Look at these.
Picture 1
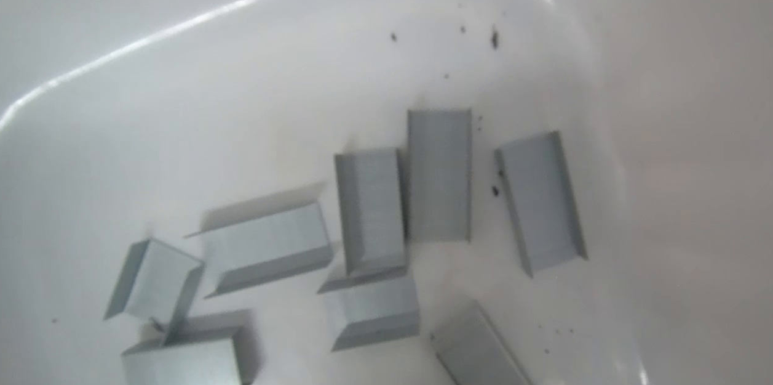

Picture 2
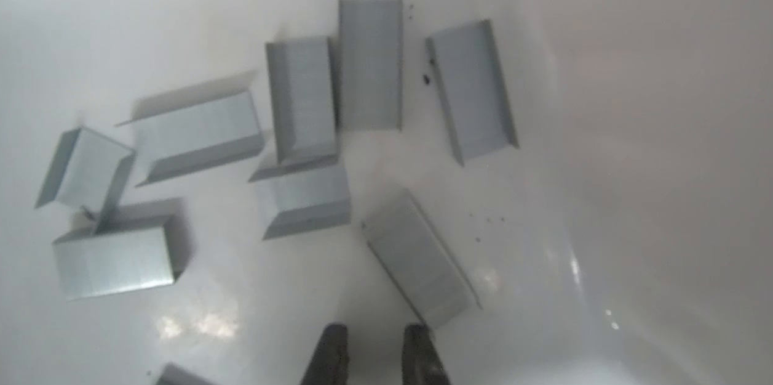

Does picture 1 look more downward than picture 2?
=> No
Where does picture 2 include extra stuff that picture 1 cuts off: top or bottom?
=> Bottom
